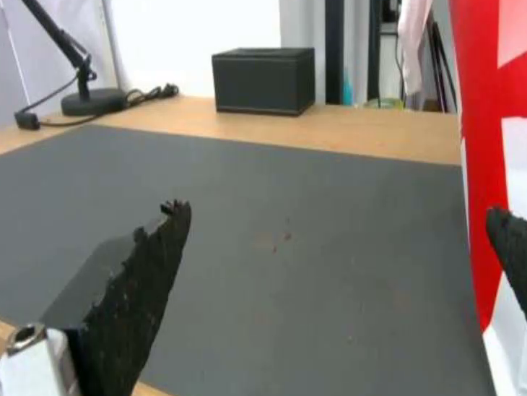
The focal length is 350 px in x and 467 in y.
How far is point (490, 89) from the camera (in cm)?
19.7
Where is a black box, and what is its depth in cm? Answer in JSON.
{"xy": [257, 79], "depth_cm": 75.8}
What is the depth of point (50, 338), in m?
0.071
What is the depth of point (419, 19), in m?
0.262
